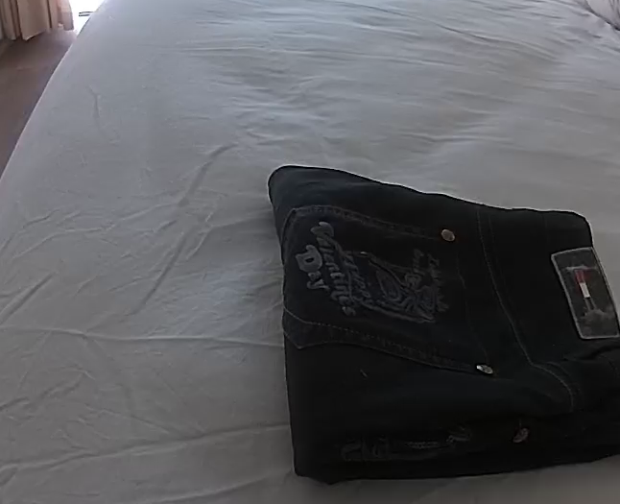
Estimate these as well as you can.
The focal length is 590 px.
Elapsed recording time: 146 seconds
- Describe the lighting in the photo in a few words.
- Dim, soft indoor light
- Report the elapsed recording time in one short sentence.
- The elapsed recording time is 146 seconds.
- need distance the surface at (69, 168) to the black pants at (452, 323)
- 13.0in
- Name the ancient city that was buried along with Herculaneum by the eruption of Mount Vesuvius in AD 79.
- Pompeii
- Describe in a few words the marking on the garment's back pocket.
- Grey lettering and a sketch-like design
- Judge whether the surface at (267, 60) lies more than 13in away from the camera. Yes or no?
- yes
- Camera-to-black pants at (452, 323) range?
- 13.9in
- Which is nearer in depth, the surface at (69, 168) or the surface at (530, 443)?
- the surface at (530, 443)
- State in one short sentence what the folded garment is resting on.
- The folded garment is on a bed with a white sheet.
